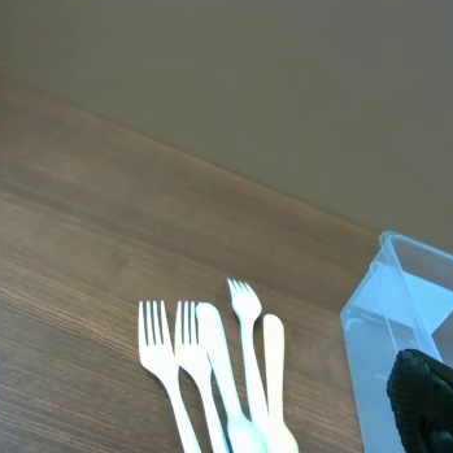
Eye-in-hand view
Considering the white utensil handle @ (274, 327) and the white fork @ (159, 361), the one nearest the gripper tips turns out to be the white fork.
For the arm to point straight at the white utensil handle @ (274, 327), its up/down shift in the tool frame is 0.175 m down.
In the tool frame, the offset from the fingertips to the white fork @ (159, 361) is 0.026 m left, 0.153 m down and 0.157 m forward.
